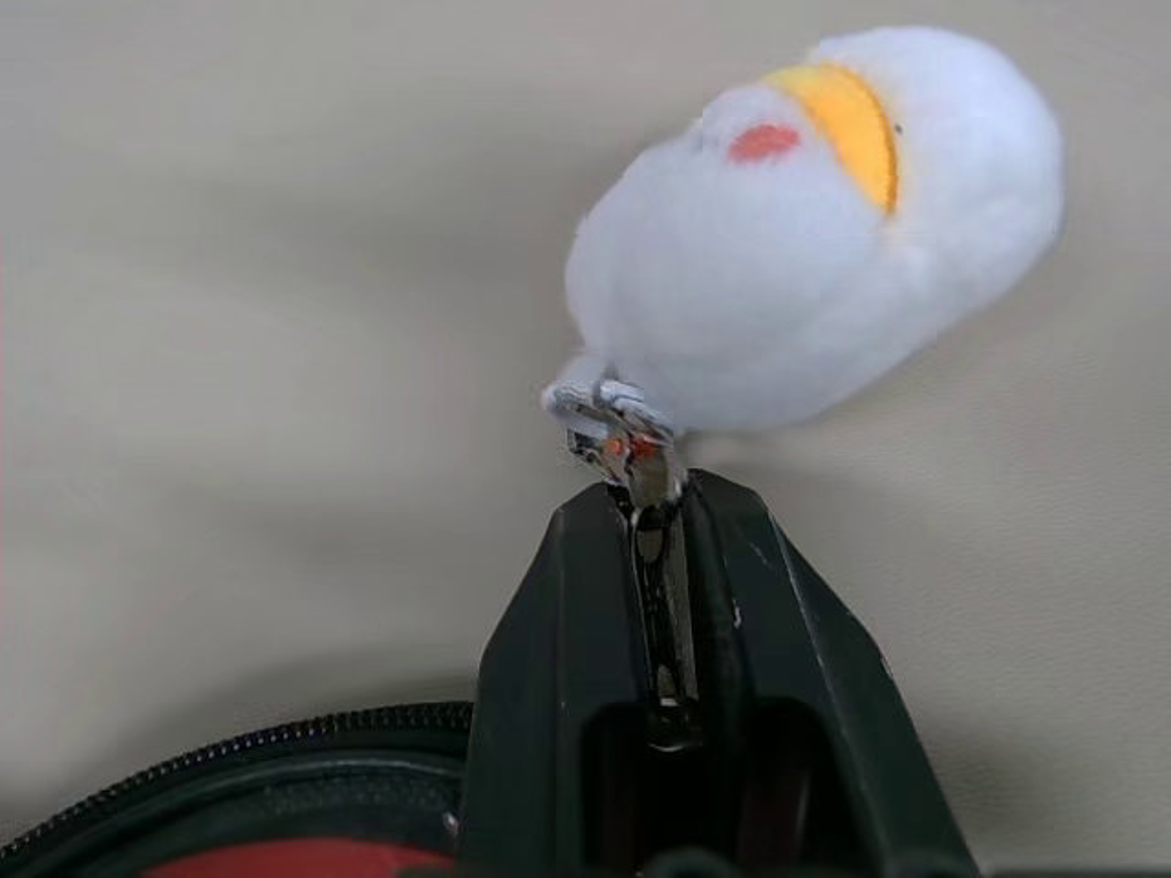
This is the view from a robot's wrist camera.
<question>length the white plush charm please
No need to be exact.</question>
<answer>7 cm.</answer>
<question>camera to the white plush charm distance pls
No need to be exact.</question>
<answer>8 cm.</answer>
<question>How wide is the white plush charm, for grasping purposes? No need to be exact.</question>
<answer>4 cm.</answer>
